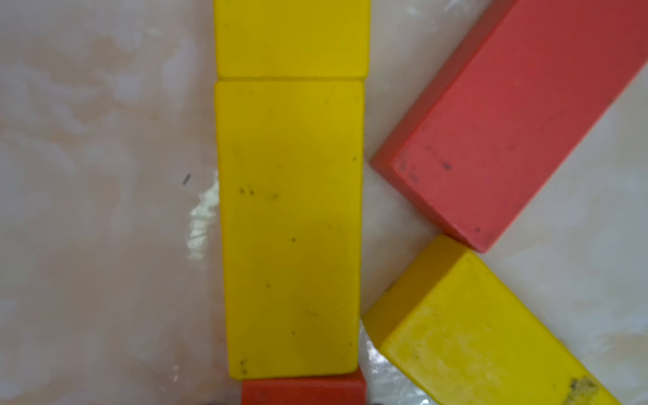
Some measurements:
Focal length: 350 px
* **pixel (238, 110) observed depth:** 0.07 meters.
* **estimated depth of pixel (436, 14):** 0.09 meters.
* **can see the slanted red block:** Yes.
* **the slanted yellow block at (488, 372) depth (from camera):** 0.09 meters.
